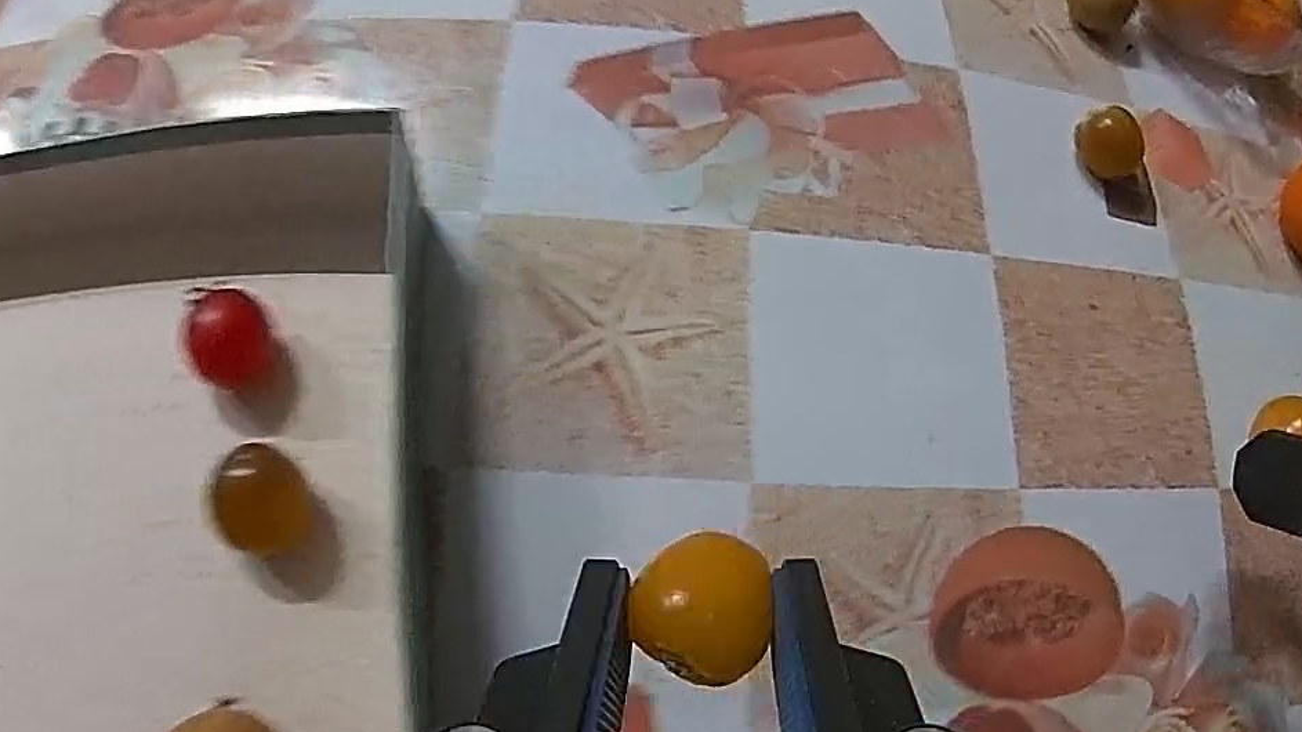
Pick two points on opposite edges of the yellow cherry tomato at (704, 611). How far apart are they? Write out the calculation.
Actual size ≈ 2.1 cm
Opposite edges: (666, 665), (750, 546)
Size in the image = √((750 - 666)² + (665 - 546)²) = 146 px
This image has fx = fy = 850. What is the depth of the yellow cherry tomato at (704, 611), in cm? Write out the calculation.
Depth = focal length · actual size / size in the image = 850 · 2.1 / 146 = 12.2 cm
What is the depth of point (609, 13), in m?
0.23
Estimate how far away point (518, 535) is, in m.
0.17
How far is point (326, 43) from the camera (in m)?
0.21
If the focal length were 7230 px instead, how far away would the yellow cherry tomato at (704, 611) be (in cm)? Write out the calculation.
Depth = focal length · actual size / size in the image = 7230 · 2.1 / 146 = 104.0 cm
